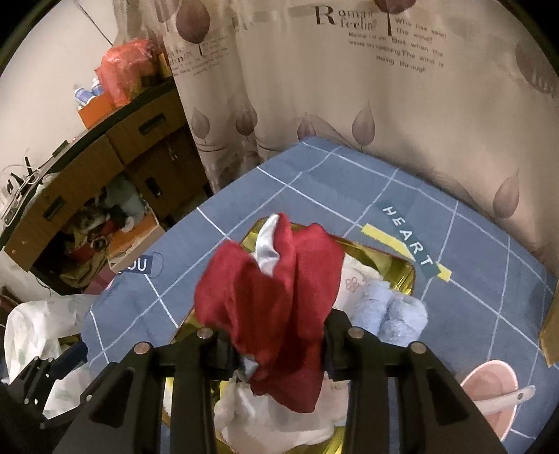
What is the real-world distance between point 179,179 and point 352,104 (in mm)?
665

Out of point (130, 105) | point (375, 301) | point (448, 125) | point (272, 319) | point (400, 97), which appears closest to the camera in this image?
point (272, 319)

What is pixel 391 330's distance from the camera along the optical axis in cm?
12.3

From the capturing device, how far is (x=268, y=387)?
82 mm

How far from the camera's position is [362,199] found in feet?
0.980

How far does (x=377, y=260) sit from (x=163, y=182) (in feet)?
2.483

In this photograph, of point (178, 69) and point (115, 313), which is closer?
point (115, 313)

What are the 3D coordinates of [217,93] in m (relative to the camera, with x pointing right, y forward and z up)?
(-0.155, 0.437, 0.362)

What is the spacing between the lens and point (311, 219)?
11.34 inches

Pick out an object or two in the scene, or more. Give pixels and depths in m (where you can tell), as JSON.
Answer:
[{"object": "rolled pale blue fluffy towel", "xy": [388, 309], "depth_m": 0.138}, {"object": "white spoon", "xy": [505, 400]}, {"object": "red outer wall", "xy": [407, 276], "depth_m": 0.175}]

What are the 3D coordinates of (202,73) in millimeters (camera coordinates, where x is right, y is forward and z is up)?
(-179, 372, 384)

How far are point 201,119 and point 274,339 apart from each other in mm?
545

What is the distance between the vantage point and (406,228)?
0.837 feet

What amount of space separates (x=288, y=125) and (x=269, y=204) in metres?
0.252

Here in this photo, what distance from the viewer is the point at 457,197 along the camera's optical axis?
0.261m

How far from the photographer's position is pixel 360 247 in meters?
0.201

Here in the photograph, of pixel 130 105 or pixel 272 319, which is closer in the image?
pixel 272 319

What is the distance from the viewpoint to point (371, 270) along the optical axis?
20.2 centimetres
